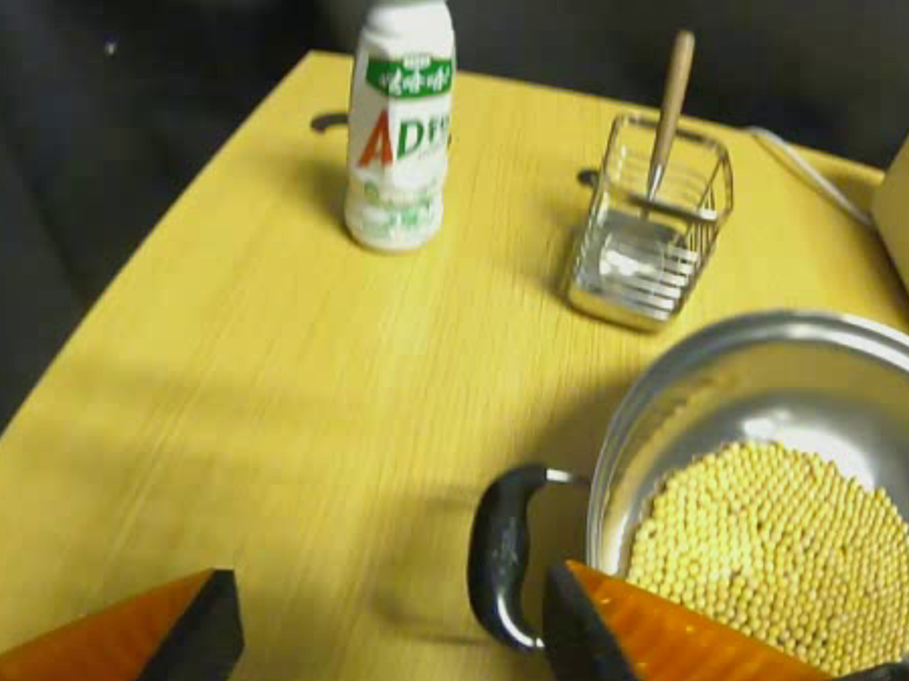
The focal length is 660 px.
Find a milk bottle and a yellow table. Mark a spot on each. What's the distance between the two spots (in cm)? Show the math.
Milk bottle: pixel (397, 106), depth ≈ 33.5 cm
Yellow table: pixel (233, 396), depth ≈ 32.2 cm
Difference in the image plane ≈ 19.0 cm
Depth difference = 33.5 - 32.2 = 1.3 cm
Distance = √(difference in the image plane² + depth difference²) = √(19.0² + 1.3²) = 19.0 cm
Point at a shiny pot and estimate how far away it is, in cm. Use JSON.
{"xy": [820, 499], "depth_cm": 28.1}
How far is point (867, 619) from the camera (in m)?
0.222
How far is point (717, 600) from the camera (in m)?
0.241
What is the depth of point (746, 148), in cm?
57.9
